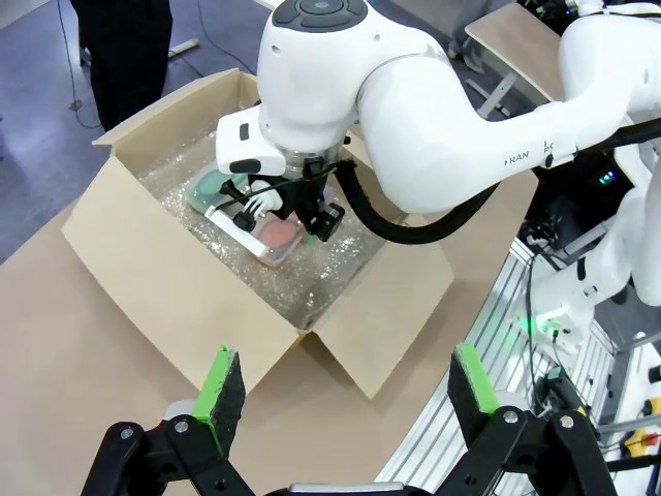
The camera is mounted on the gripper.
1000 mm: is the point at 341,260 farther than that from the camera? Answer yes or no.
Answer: No.
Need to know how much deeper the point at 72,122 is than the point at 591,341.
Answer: 642 mm.
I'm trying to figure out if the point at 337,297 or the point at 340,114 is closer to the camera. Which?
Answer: The point at 340,114.
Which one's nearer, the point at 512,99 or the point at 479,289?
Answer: The point at 479,289.
